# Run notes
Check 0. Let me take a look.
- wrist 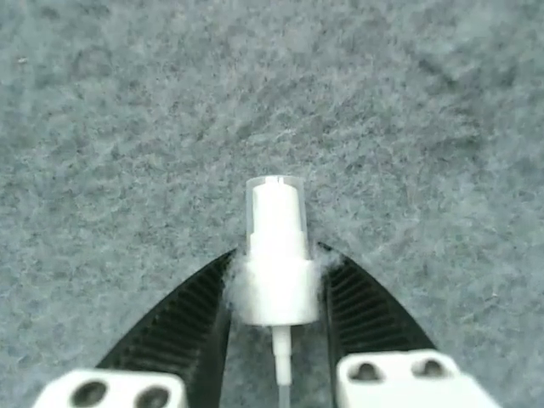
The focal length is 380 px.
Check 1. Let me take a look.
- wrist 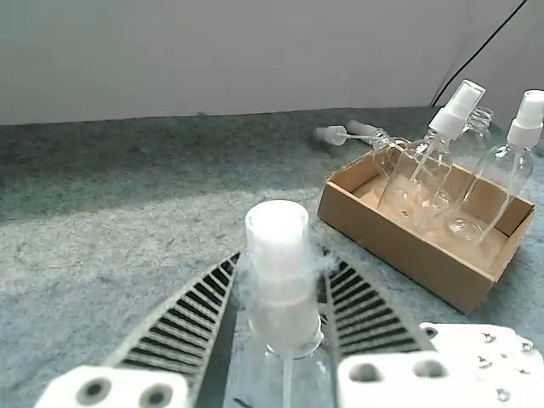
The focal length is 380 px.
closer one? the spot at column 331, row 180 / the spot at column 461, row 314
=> The spot at column 461, row 314.
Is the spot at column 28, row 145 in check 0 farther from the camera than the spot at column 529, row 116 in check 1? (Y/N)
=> N.
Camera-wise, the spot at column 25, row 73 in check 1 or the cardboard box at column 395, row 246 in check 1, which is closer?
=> The cardboard box at column 395, row 246 in check 1.
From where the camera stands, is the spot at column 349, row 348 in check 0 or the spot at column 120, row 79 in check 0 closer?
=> The spot at column 349, row 348 in check 0.
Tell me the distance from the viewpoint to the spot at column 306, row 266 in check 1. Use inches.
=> 4.3 in.
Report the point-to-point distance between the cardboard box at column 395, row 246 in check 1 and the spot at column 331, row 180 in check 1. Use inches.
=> 3.3 in.
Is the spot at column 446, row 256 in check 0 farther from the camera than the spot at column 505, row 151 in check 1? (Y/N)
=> N.
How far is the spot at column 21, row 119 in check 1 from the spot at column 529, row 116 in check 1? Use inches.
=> 18.9 in.
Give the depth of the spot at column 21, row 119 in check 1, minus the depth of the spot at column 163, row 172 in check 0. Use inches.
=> 11.0 in.
